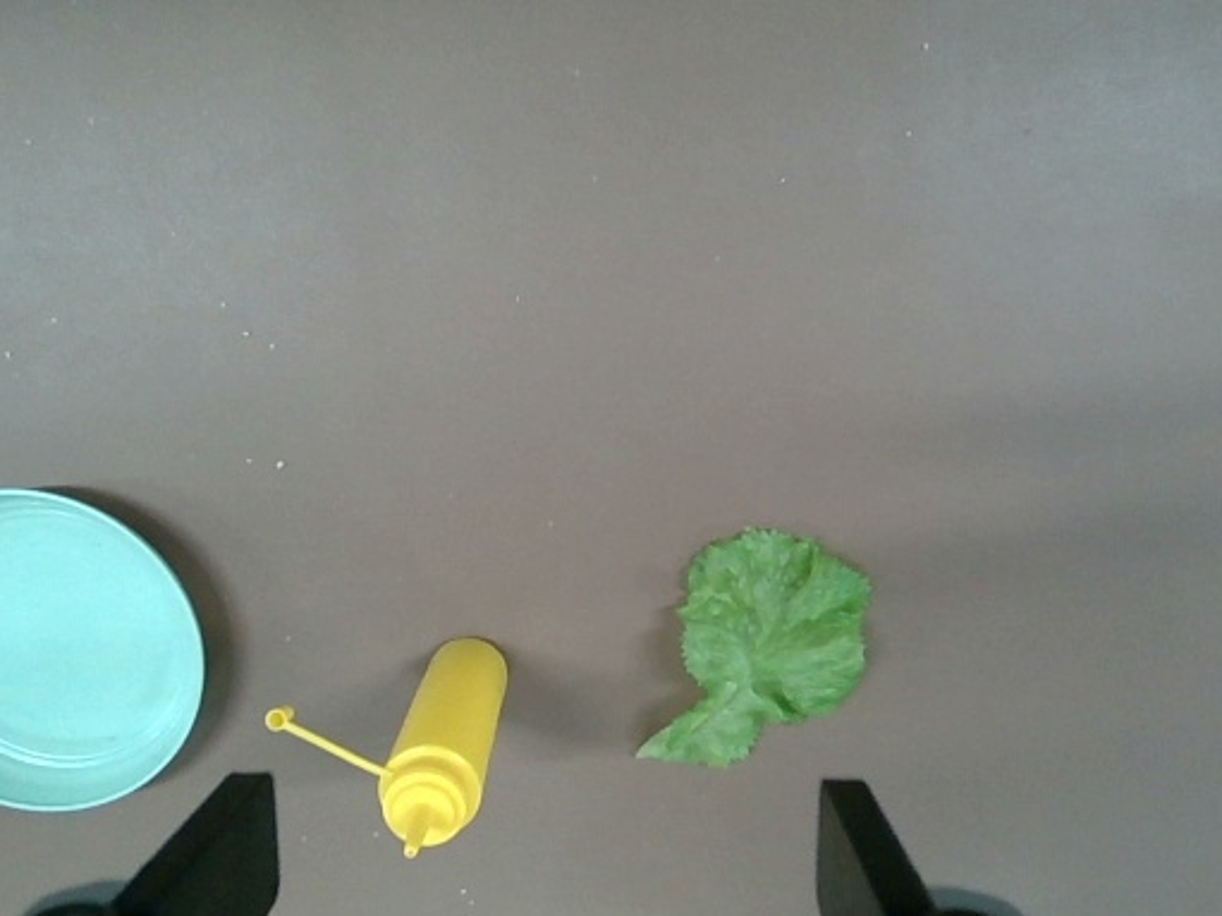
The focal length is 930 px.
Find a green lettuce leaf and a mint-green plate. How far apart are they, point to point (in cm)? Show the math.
Green lettuce leaf: pixel (773, 608), depth: about 54.6 cm
Mint-green plate: pixel (29, 644), depth: about 55.2 cm
Offset in the image plane: about 44.6 cm
Depth offset = 55.2 - 54.6 = 0.6 cm
Total distance = sqrt(offset in the image plane^2 + depth offset^2) = sqrt(44.6^2 + 0.6^2) = 44.6 cm
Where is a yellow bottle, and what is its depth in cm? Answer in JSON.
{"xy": [438, 759], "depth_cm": 42.4}
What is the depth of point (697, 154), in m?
0.505
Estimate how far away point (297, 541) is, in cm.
54.7
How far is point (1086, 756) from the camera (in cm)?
57.2
